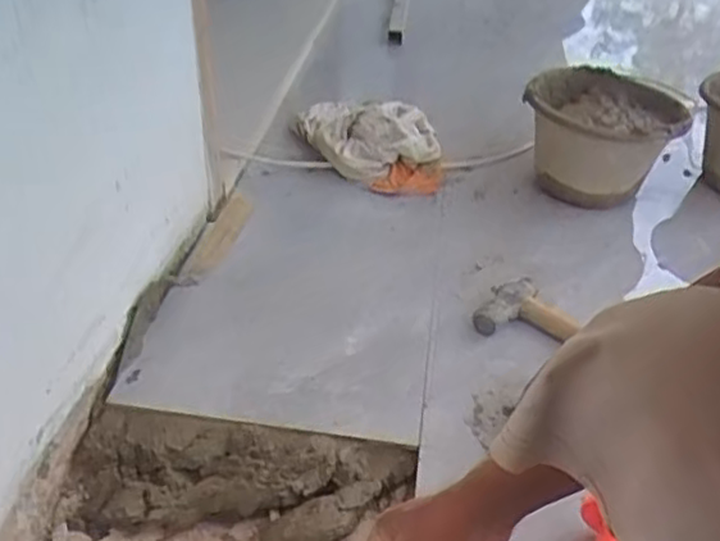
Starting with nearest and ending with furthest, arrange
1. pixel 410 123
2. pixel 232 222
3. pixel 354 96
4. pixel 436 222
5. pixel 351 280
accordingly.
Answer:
pixel 232 222 → pixel 351 280 → pixel 436 222 → pixel 410 123 → pixel 354 96

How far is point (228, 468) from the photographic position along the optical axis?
2.554 feet

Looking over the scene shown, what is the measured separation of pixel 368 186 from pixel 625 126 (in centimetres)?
42.1

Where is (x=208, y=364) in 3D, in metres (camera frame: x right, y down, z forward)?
(-0.186, 0.116, 0.915)

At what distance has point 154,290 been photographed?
919 millimetres

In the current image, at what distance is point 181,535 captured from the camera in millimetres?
753

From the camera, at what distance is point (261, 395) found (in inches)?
33.79

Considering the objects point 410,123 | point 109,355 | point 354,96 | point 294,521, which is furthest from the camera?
point 354,96

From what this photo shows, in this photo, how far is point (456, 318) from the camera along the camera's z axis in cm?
98.1

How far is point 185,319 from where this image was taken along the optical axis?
93.9 centimetres

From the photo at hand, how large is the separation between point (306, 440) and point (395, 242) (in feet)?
1.40

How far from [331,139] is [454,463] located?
0.70 m

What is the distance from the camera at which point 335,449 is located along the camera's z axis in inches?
31.68

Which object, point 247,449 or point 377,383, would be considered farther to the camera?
point 377,383

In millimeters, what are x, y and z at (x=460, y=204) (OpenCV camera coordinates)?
(167, -109, 1236)

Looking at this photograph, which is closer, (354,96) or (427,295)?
(427,295)

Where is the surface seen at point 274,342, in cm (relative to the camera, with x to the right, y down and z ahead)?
(-11.0, 9.3, 96.2)

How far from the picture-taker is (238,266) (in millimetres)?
968

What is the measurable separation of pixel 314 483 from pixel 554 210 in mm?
649

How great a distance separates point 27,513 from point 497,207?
83.1 centimetres

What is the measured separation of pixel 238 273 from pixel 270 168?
1.052 feet

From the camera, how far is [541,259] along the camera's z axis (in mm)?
1110

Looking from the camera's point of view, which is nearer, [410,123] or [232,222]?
[232,222]
